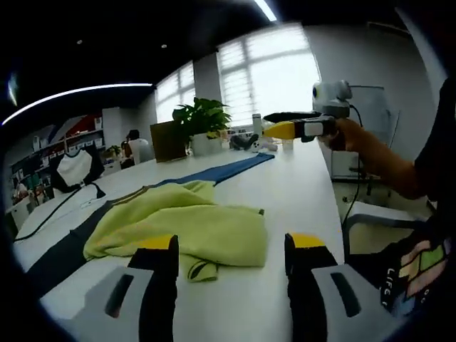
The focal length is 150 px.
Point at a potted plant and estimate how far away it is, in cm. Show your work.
Position in the image: (201, 120)
Edge pixels: (183, 135), (228, 114)
Span in the image = √((228 − 183)² + (135 − 114)²) = 50 px
Actual span ≈ 30.4 cm
Distance from the camera = focal length × actual span ÷ span in the image = 150 × 30.4 ÷ 50 = 91.2 cm
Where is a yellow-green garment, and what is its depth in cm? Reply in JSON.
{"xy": [217, 234], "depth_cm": 14.2}
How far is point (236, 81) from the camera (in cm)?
232.9
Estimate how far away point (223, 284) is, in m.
0.100
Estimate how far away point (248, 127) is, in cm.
244.6
